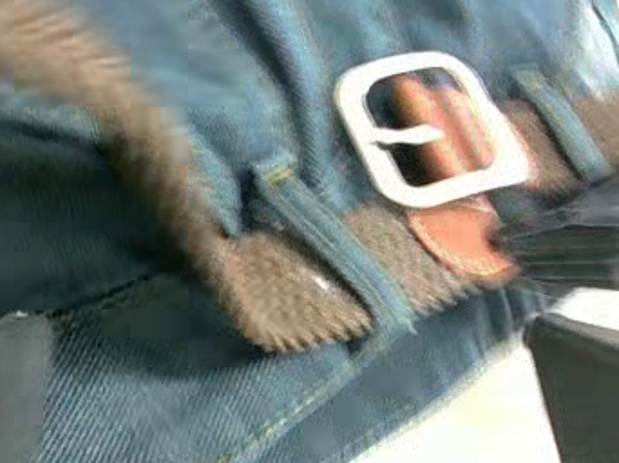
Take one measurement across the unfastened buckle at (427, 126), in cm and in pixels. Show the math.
Real size ~ 4.1 cm
Edge pixels: (392, 56), (464, 198)
Size in pixels = sqrt((464 - 392)**2 + (198 - 56)**2) = 159 px
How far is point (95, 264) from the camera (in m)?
0.115
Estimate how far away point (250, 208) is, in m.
0.139
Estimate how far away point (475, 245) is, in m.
0.170
